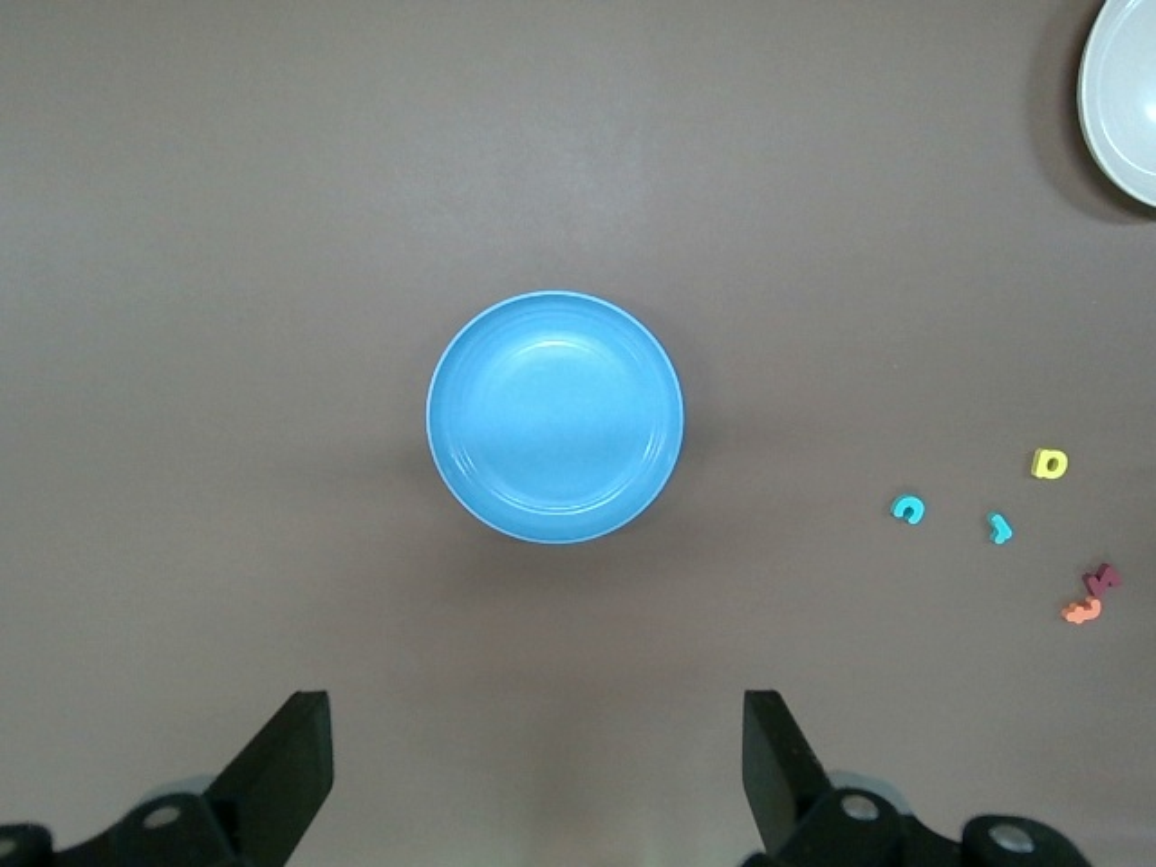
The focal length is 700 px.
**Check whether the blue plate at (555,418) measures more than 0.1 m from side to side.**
Yes

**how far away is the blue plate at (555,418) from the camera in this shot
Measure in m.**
0.555 m

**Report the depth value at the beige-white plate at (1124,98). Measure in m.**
0.518 m

